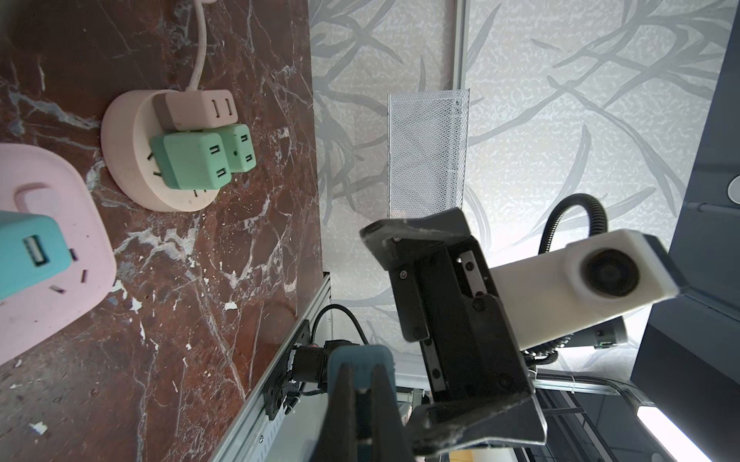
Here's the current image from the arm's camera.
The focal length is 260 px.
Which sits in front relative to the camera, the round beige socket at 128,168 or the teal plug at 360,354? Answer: The teal plug.
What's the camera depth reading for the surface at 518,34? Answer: 0.614 meters.
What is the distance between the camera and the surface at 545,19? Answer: 0.601 meters.
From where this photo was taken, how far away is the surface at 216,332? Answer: 0.328 meters.
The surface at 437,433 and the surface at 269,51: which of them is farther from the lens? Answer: The surface at 269,51.
